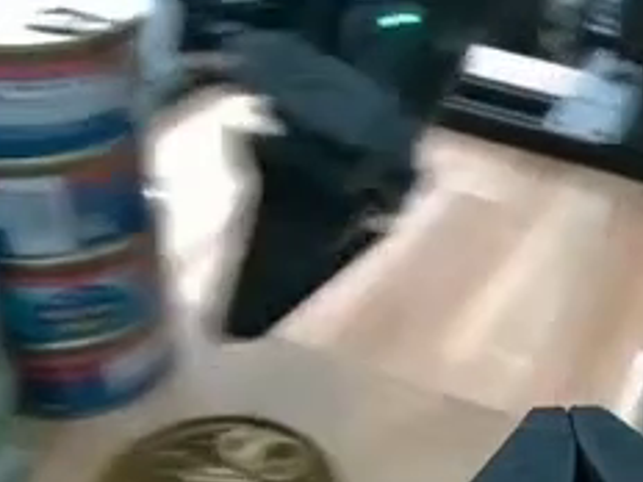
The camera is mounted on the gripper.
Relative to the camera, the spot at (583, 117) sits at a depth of 710 mm.
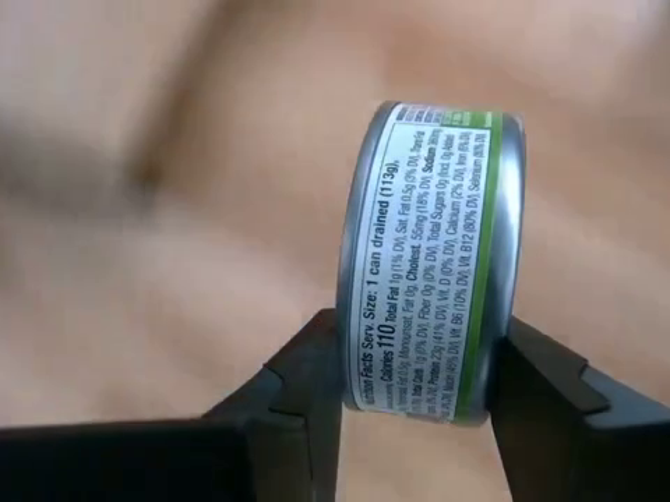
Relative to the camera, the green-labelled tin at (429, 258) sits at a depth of 82 mm.
